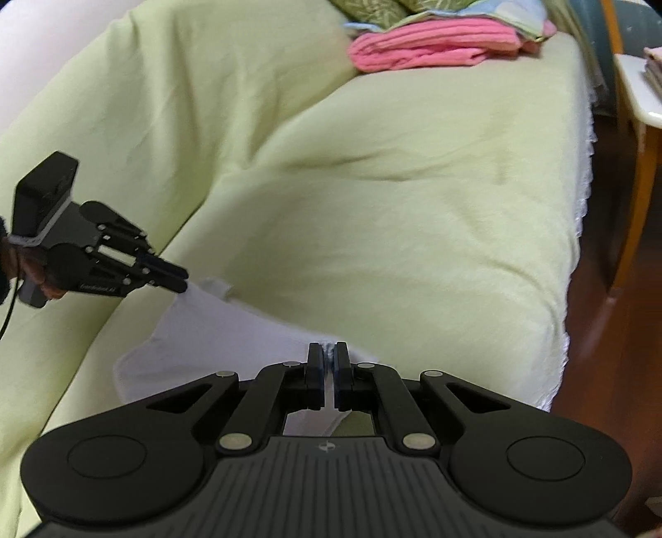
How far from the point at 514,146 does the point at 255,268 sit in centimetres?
33.2

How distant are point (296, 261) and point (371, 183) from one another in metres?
0.129

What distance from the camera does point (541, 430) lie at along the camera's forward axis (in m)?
0.053

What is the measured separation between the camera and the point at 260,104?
0.531 metres

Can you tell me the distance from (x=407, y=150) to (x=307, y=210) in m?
0.148

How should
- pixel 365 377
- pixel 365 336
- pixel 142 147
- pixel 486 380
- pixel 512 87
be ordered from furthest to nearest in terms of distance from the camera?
pixel 142 147 > pixel 512 87 > pixel 365 336 > pixel 486 380 > pixel 365 377

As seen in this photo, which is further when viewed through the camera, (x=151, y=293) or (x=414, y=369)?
(x=151, y=293)

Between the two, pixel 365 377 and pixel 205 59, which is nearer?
pixel 365 377

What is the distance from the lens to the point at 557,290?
205mm

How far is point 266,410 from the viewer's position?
0.227 feet

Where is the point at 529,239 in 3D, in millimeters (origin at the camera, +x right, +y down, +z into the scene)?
(169, -39, 226)

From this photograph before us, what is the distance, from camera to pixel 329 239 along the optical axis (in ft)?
1.002

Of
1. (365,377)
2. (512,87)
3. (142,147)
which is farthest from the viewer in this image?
(142,147)

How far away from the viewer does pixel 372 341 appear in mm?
219

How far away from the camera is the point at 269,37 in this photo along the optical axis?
1.570 feet

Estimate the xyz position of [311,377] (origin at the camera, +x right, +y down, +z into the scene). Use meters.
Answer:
(-0.007, 0.031, 0.099)

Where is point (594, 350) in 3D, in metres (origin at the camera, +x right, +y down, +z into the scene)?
(0.694, 0.174, 0.587)

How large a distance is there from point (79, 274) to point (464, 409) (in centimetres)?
28.6

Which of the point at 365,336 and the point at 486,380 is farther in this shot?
the point at 365,336

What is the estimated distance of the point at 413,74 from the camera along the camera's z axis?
0.500m

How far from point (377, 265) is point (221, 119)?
0.475 m

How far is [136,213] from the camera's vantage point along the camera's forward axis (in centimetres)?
45.3

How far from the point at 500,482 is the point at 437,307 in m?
0.180
